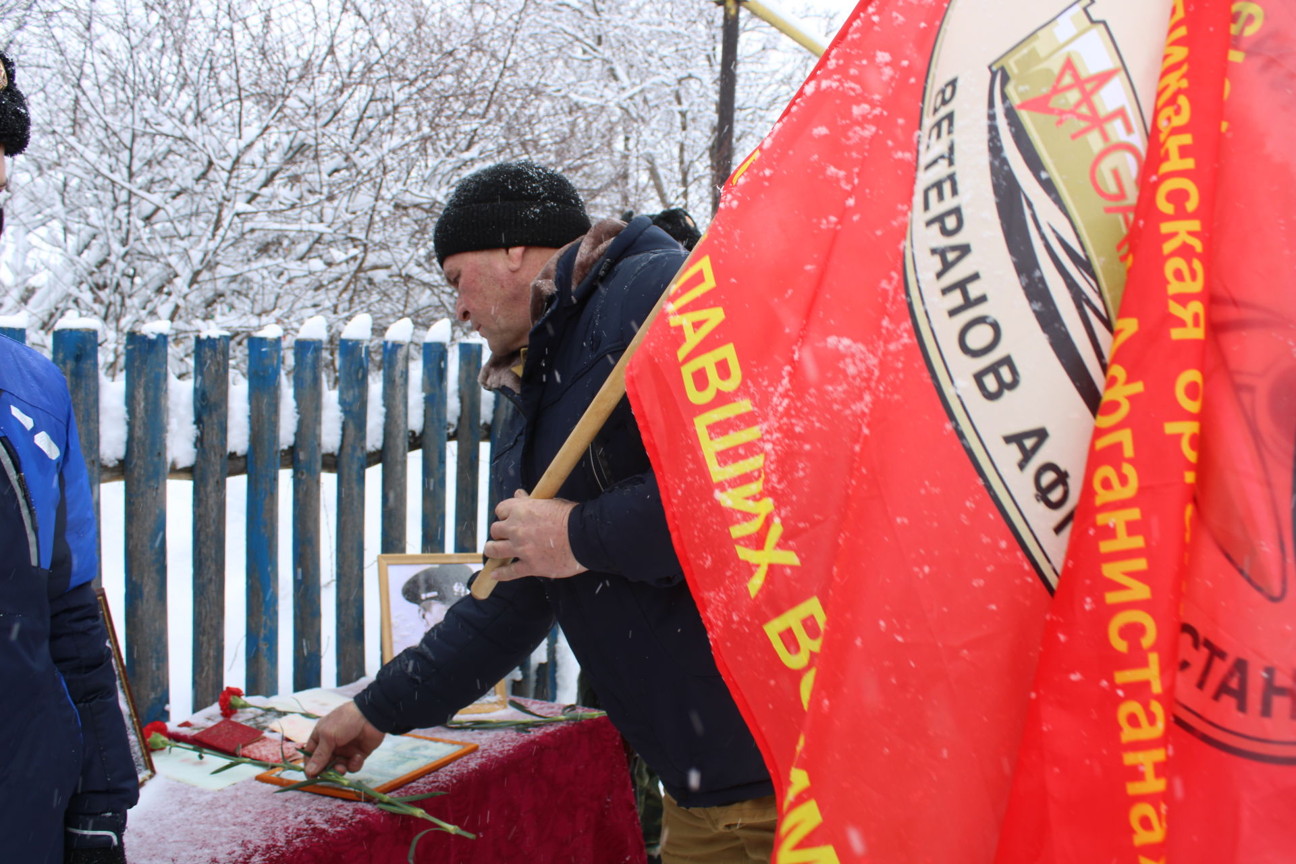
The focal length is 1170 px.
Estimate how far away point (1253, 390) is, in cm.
90.5
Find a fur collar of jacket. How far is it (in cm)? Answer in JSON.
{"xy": [546, 291], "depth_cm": 159.4}
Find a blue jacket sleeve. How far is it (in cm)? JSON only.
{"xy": [88, 645], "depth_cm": 132.0}
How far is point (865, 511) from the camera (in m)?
1.02
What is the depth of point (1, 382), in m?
1.25
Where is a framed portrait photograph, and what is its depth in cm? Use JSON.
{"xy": [387, 765], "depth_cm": 170.9}
